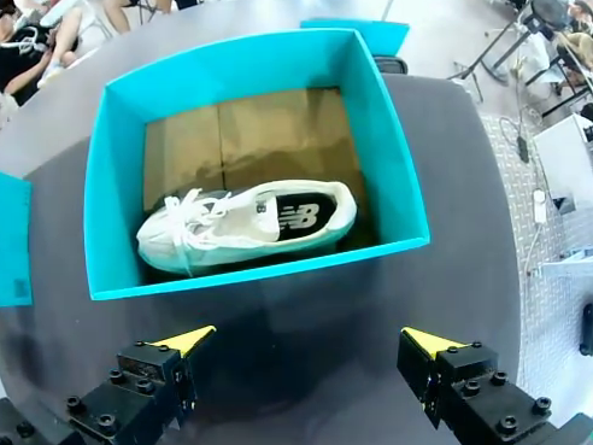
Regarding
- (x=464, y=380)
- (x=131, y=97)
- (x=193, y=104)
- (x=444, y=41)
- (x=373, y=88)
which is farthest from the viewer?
(x=444, y=41)

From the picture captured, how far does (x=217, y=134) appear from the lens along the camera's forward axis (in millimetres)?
380

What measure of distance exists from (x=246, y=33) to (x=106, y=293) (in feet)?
2.817

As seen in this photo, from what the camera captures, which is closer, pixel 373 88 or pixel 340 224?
pixel 340 224

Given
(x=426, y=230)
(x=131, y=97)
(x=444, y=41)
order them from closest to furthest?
(x=426, y=230), (x=131, y=97), (x=444, y=41)

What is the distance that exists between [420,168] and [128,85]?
48.5cm

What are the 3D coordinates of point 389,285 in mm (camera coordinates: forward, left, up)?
(355, -140, -93)

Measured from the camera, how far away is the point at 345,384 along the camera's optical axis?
0.328m

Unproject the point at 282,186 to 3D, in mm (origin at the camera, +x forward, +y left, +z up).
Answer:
(282, 16, 41)

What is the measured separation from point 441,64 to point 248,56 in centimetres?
180.5

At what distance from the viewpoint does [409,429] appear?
0.309m

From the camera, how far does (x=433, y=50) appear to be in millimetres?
1388

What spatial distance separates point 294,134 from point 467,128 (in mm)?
354

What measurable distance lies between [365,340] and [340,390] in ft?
0.298

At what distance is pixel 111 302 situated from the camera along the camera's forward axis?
1.113 feet

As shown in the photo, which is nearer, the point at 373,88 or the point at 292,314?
the point at 373,88

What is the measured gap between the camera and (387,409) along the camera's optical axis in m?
0.318

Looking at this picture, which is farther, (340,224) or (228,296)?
(228,296)

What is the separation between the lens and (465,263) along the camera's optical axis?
1.187 ft

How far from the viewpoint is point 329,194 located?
0.887 ft

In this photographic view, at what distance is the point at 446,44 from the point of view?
55.77 inches

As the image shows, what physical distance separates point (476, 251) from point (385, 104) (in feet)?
1.009

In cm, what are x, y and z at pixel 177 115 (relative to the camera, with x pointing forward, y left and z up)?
(38.4, 20.9, 19.1)
